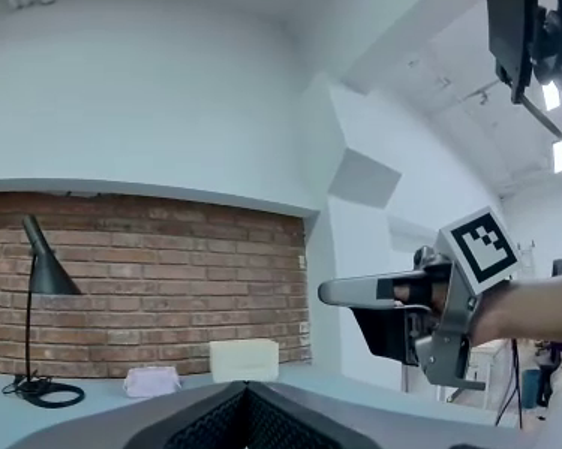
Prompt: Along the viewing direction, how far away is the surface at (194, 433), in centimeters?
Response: 5.3

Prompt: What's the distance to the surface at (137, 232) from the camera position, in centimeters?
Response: 72.1

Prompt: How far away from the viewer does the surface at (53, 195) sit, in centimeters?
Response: 59.7

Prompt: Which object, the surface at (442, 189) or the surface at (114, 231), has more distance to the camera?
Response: surface at (442, 189)

